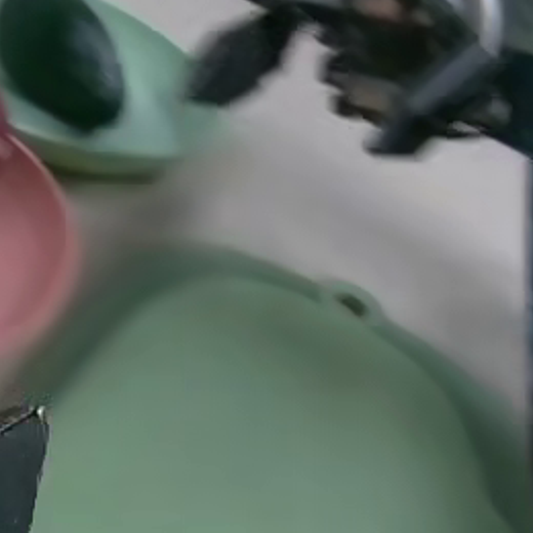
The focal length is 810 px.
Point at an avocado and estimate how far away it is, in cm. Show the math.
Pixel: (56, 52)
Edge pixels: (10, 82), (103, 26)
Size in the image = √((103 - 10)² + (82 - 26)²) = 109 px
Actual size ≈ 5.4 cm
Distance from the camera = focal length × actual size / size in the image = 810 × 5.4 / 109 = 40.1 cm
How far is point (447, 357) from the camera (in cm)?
39.4
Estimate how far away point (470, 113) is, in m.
0.307
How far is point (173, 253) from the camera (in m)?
0.362
